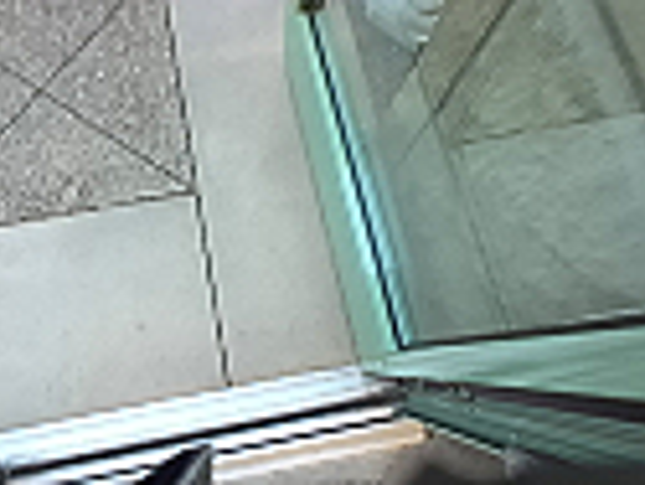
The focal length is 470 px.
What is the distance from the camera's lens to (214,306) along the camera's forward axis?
1.097 metres

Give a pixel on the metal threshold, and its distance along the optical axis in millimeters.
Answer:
(126,420), 1063 millimeters

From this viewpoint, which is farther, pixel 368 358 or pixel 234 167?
pixel 234 167

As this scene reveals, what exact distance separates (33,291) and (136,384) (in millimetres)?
331

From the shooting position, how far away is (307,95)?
1082 millimetres

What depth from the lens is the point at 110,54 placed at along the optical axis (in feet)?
3.707

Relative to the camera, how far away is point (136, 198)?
1.104 metres

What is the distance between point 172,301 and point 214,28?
2.535 feet

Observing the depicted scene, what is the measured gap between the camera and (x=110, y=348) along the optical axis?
105.1cm

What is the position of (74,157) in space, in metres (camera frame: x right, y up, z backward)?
(-0.596, 0.205, -1.090)

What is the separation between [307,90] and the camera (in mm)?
1073

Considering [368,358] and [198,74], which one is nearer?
[368,358]

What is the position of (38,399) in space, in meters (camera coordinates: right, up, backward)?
(-0.637, -0.354, -1.011)

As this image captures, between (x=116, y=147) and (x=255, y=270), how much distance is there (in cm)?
45.0

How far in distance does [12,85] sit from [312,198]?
0.775 metres

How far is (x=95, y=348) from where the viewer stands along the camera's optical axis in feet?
3.436

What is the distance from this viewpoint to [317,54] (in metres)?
0.953
